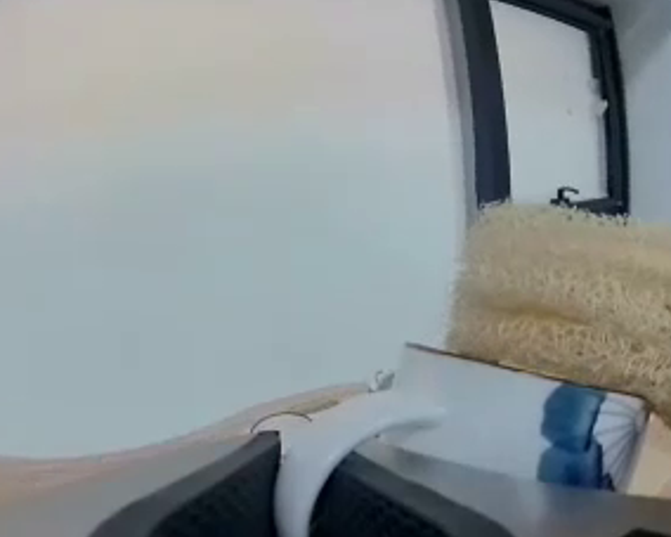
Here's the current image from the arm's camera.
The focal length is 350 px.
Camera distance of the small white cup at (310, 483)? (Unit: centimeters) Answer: Somewhere near 8.2 centimeters.
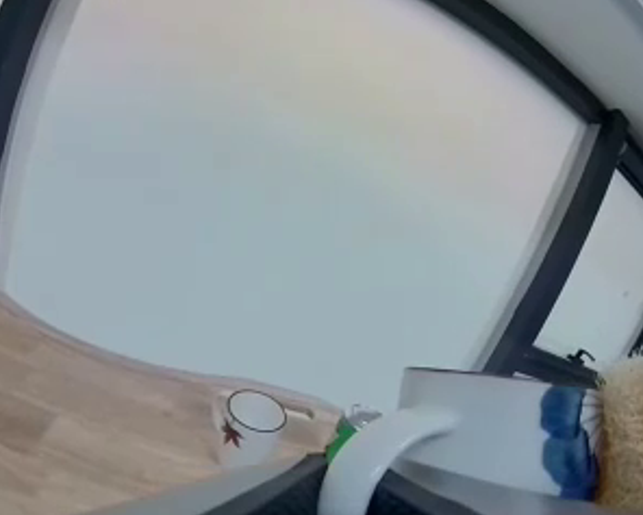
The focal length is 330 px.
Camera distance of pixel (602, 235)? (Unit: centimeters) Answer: Somewhere near 92.4 centimeters.
